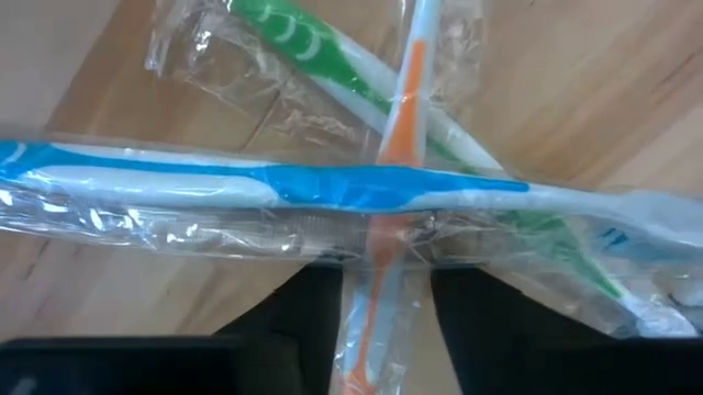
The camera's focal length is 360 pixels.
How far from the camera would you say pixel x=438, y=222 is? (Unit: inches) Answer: Around 3.5 in.
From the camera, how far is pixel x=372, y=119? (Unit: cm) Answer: 8.5 cm, roughly.
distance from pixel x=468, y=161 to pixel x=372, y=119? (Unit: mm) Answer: approx 27 mm
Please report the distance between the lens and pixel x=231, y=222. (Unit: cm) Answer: I'd estimate 8.8 cm.
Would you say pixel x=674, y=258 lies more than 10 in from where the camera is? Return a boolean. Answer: False
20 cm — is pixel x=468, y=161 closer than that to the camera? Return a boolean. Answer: True
